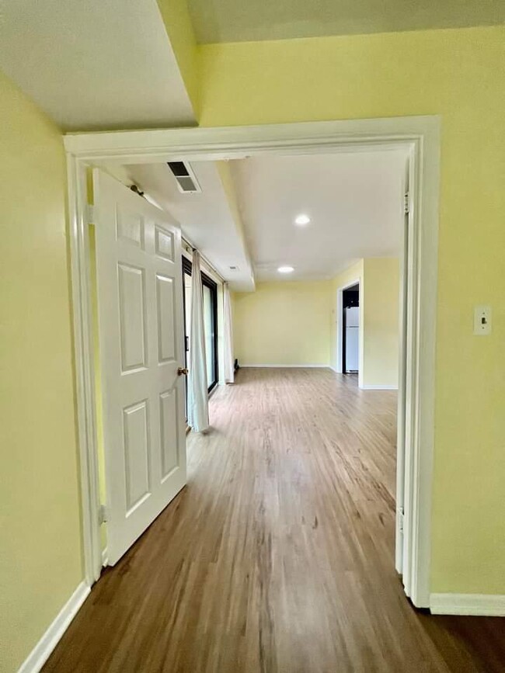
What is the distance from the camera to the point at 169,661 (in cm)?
110

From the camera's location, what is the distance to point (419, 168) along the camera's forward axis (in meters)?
1.23

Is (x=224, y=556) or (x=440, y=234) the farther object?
(x=224, y=556)

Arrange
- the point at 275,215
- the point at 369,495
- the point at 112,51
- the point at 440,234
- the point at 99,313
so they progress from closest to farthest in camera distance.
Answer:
1. the point at 112,51
2. the point at 440,234
3. the point at 99,313
4. the point at 369,495
5. the point at 275,215

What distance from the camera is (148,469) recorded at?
1.82 meters

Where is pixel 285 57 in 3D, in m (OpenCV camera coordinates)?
(0.14, -1.17, 1.24)

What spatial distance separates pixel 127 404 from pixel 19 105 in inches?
52.4

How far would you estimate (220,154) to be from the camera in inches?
51.9

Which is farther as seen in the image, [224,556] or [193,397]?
[193,397]

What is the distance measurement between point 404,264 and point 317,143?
655 millimetres

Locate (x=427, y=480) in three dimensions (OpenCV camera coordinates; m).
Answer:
(0.76, 0.62, 1.28)

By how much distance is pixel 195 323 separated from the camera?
344 cm

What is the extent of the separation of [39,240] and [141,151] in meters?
0.58

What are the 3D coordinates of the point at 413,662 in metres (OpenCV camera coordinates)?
(0.60, 1.21, 1.10)

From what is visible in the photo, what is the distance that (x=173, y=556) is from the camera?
5.31ft

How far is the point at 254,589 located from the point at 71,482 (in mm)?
987

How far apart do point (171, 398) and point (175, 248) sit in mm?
1078

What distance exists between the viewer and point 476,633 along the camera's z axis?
121 cm

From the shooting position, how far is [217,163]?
1.73 m

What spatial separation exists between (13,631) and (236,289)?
7.17 meters

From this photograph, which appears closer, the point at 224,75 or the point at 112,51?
the point at 112,51

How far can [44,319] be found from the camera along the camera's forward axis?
3.87ft

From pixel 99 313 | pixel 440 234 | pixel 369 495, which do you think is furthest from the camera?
pixel 369 495
